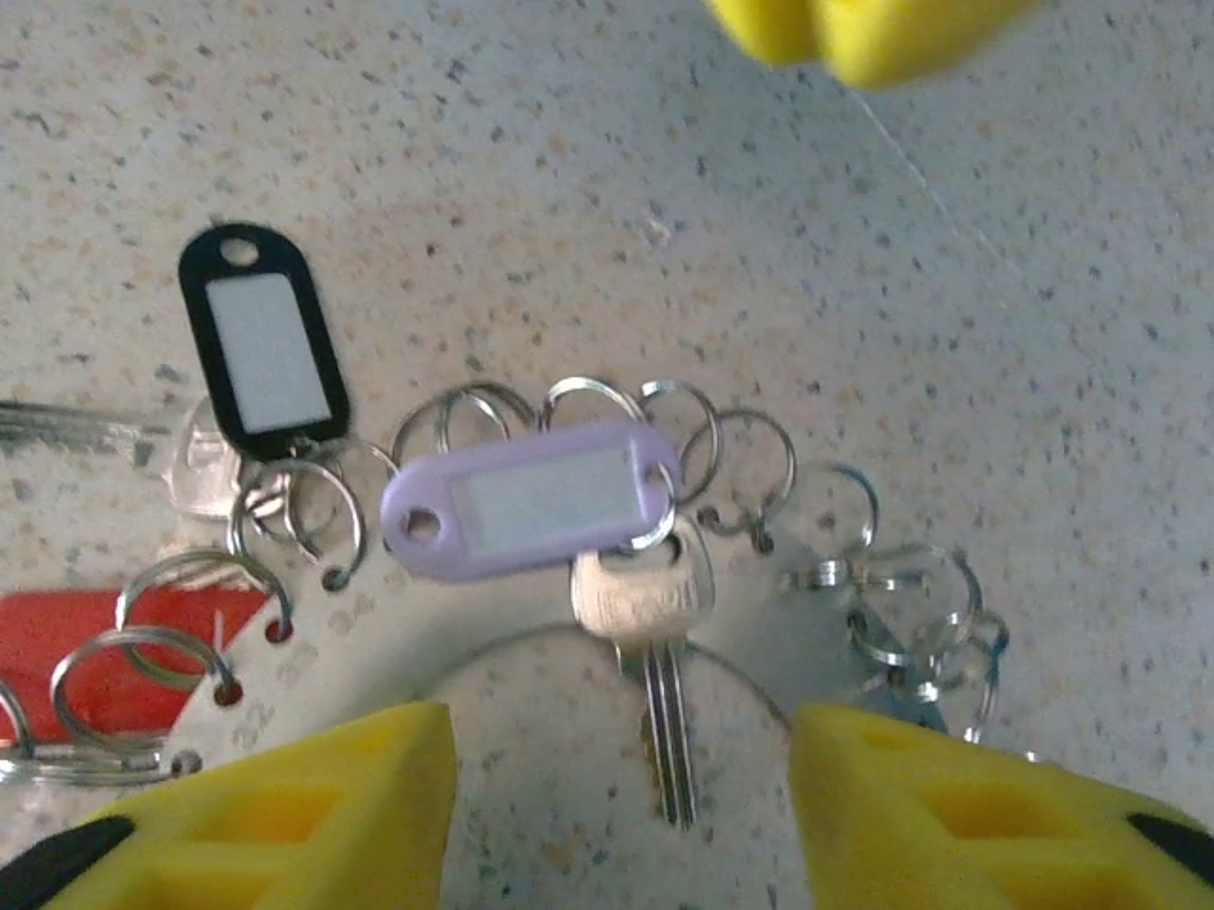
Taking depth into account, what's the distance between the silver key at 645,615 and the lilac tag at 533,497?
3.0 cm
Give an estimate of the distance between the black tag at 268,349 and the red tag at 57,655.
6.0 cm
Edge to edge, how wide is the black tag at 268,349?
2.2 cm
